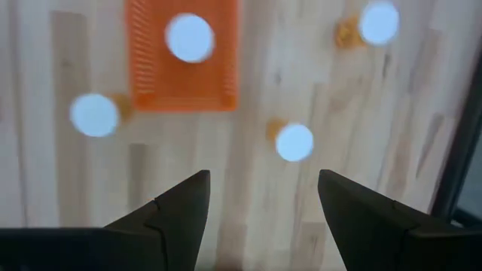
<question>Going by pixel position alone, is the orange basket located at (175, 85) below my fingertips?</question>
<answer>No.</answer>
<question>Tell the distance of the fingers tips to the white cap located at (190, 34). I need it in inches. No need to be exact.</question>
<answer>approx 7 in</answer>
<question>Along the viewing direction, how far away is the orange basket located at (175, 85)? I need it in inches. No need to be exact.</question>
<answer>Its depth is about 12 in.</answer>
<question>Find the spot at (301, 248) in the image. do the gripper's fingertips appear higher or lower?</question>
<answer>The gripper's fingertips are higher in the image.</answer>
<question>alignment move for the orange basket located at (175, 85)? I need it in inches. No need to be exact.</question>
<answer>Move 4 in left and 0 in up.</answer>
